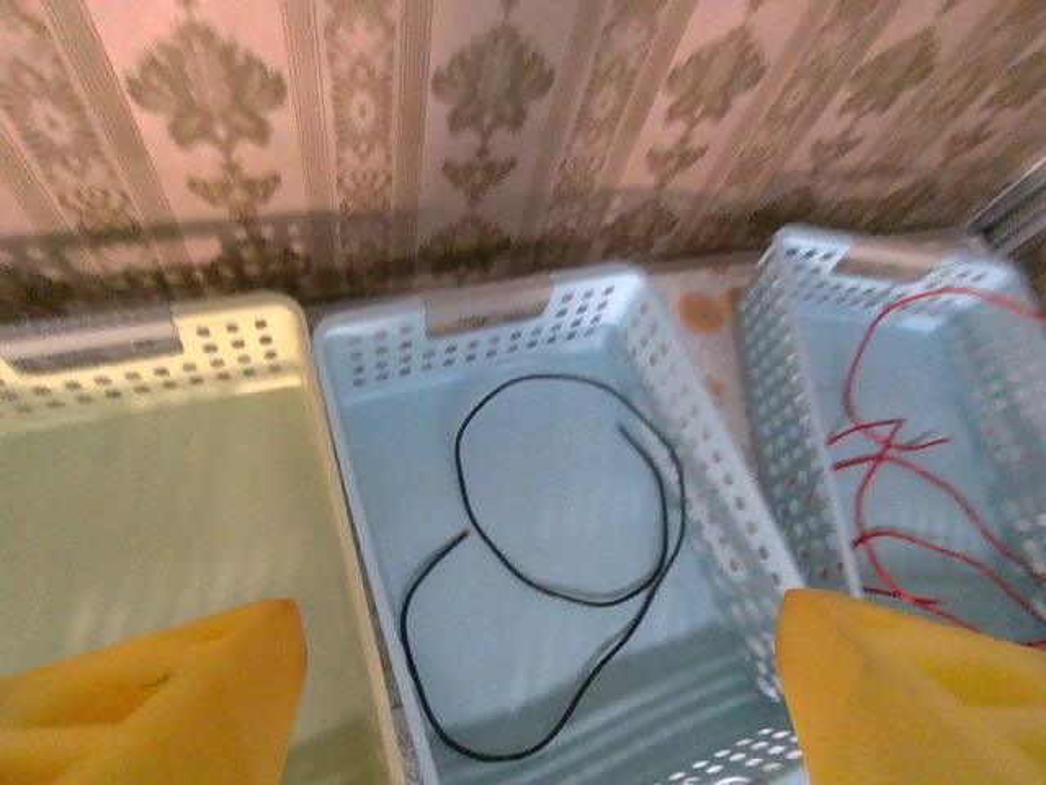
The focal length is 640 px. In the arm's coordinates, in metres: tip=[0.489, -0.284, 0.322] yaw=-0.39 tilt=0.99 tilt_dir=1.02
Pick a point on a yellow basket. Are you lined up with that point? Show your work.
Yellow basket: pixel (165, 344)
Where the gripper would land if lowered vertically: (427, 711)
Error right in the picture ~ -0.150 m
Error up in the picture ~ 0.176 m
Picture right, in the arm's axes = (cos(yaw), sin(yaw)) = (cos(-0.39), sin(-0.39)) = (0.925, -0.380)
Picture up, in the arm's axes = (-sin(yaw), cos(yaw)) = (0.380, 0.925)
Move = error right * picture right + error up * picture up = -0.150 * (0.925, -0.380) + 0.176 * (0.380, 0.925) = (-0.072, 0.220) m
New position = tip + move = (0.489, -0.284) + (-0.072, 0.220) = (0.417, -0.064) m
Distance to move = sqrt((-0.072)**2 + 0.220**2) = 0.231 m
Lined up (within 0.02 m)? 0.231 >= 0.02, so no
